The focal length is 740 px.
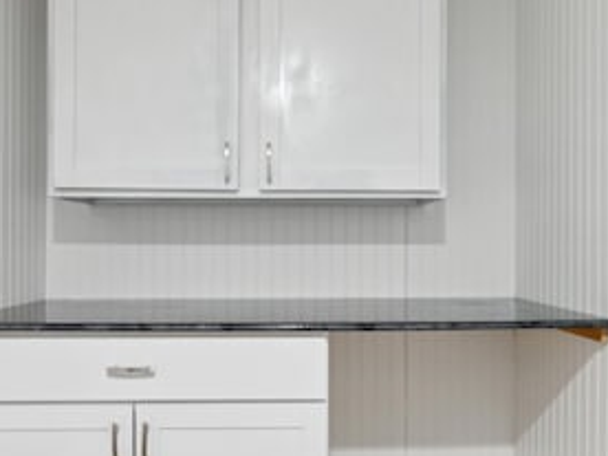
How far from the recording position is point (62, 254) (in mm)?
2643

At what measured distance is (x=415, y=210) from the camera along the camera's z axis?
270cm

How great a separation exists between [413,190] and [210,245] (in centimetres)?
78

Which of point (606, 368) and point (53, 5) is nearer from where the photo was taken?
point (606, 368)

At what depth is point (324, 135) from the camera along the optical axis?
2289mm

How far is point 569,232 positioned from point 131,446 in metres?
1.36

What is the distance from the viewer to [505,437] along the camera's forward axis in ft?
8.75

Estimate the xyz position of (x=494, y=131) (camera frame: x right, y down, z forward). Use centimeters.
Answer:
(70, -35, 273)

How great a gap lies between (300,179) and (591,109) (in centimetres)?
85

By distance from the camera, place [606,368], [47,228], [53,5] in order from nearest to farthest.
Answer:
[606,368]
[53,5]
[47,228]

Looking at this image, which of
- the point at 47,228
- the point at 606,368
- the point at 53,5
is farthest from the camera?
the point at 47,228

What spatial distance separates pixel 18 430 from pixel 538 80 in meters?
1.89

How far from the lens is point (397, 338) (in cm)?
265

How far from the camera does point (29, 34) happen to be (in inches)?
98.6

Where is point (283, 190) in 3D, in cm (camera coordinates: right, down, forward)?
(-6, -11, 228)

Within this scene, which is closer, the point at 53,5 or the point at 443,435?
the point at 53,5

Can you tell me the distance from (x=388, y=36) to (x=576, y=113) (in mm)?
601

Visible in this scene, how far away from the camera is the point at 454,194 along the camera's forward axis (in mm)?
2713

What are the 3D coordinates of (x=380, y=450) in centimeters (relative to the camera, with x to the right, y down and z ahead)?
(28, 80, 265)

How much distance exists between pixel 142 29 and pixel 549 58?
4.16 feet

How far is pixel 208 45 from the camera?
2.26 metres

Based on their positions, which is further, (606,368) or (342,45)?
(342,45)

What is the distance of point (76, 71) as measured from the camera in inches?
88.5
